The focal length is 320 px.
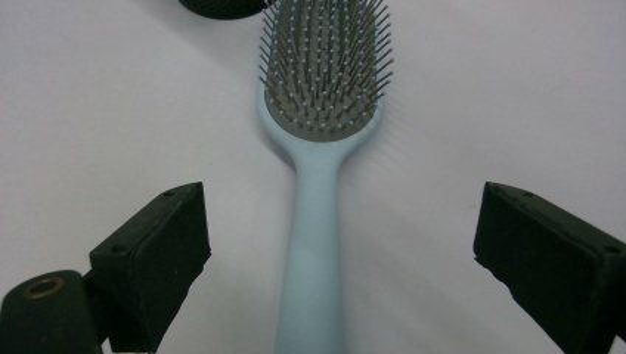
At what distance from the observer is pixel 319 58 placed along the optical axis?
166mm

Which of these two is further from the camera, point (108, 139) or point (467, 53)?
point (467, 53)

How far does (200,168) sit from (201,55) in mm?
78

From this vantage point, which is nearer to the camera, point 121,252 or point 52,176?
point 121,252

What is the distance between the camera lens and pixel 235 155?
182 millimetres

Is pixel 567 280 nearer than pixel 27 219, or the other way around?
pixel 567 280

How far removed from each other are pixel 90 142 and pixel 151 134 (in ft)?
0.112

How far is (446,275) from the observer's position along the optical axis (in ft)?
0.535

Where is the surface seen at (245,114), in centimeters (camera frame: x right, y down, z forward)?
(-4.0, -3.7, 19.1)

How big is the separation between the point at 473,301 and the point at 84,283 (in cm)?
16.3

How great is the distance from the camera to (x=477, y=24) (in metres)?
0.216

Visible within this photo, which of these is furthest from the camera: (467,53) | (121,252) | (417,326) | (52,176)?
(467,53)

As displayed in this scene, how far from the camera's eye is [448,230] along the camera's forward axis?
17.0cm

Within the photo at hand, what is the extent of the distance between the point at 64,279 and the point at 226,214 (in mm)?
110

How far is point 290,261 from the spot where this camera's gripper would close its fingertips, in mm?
55

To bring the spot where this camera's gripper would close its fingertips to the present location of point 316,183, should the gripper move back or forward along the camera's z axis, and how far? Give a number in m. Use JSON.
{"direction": "forward", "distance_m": 0.049}

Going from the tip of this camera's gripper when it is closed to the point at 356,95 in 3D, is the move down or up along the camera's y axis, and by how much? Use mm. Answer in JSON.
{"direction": "up", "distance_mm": 48}

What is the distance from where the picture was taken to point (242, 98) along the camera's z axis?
19.4cm

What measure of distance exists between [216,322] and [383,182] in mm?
112

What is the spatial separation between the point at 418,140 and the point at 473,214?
51 mm

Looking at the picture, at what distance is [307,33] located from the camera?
170 millimetres

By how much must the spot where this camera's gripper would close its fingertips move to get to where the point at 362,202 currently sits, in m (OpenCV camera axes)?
(0.018, 0.008, 0.062)

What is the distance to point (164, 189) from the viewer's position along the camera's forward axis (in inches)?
6.89

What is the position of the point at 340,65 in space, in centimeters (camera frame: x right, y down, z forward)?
(1.4, -5.7, 16.5)

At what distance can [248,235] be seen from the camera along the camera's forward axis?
0.168 meters

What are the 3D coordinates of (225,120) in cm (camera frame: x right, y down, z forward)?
(-5.2, -3.3, 18.9)

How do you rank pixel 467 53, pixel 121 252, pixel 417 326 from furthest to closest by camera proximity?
1. pixel 467 53
2. pixel 417 326
3. pixel 121 252
